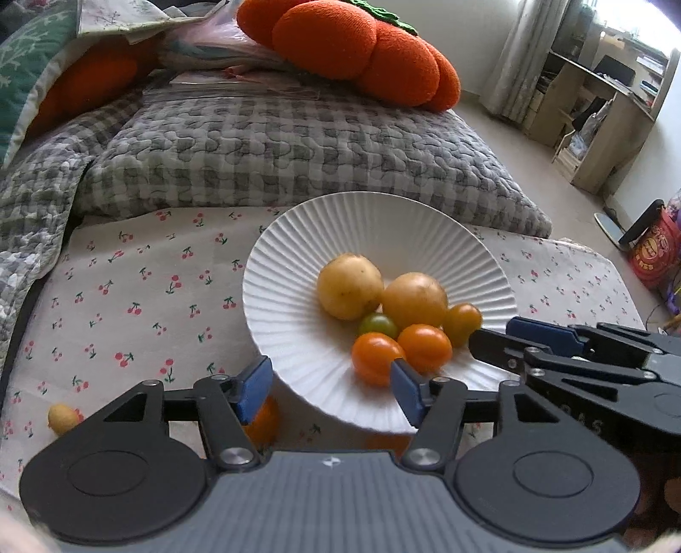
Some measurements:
Q1. From the camera's point of view, which is nearer: the point at (525, 84) or the point at (600, 351)?
A1. the point at (600, 351)

Q2. Distance of the point at (570, 146) from the lens?
A2. 137 centimetres

Q3. Tell me how far into the scene the point at (548, 453) sits, measured from the camera.
A3. 5 centimetres

